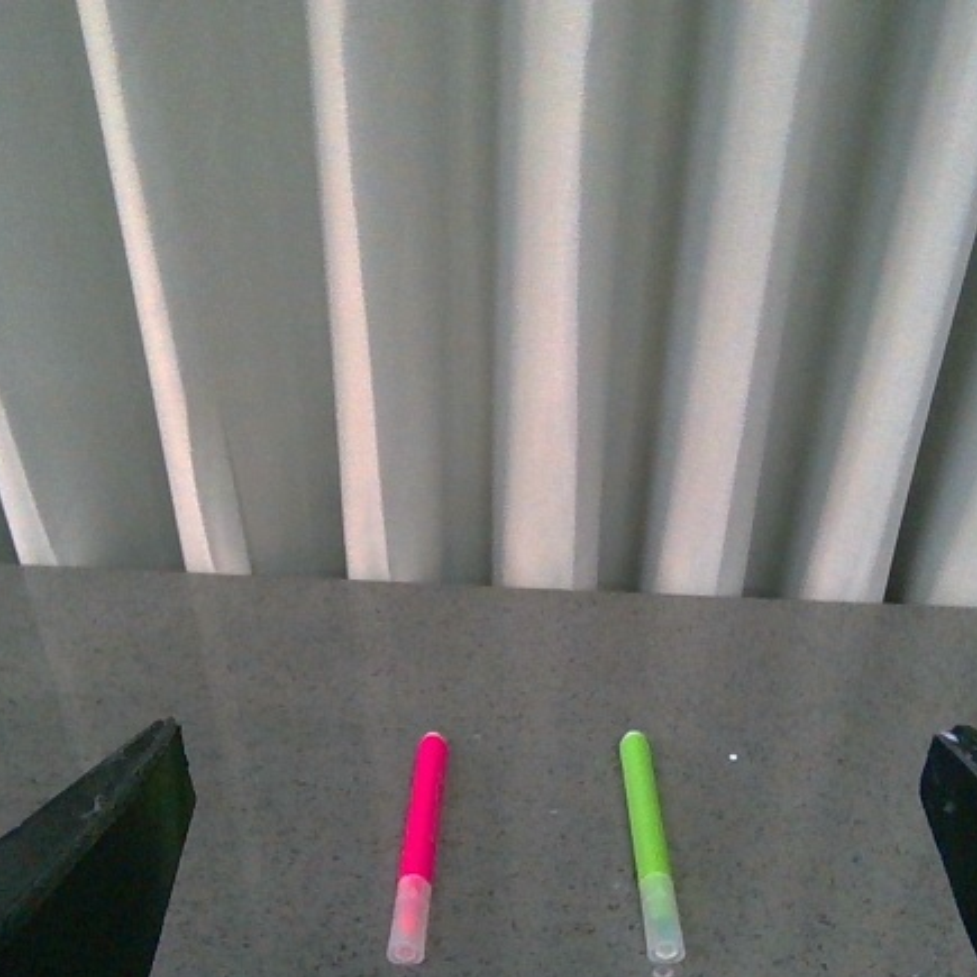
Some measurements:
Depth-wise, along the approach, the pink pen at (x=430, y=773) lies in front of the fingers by 26.8 centimetres.
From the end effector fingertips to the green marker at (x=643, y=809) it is 36.7 centimetres.
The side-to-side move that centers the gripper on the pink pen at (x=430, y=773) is 2.9 centimetres left.
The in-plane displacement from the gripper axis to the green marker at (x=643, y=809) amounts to 7.8 centimetres right and 26.4 centimetres down.
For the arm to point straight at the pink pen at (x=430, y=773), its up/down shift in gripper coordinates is 26.4 centimetres down.
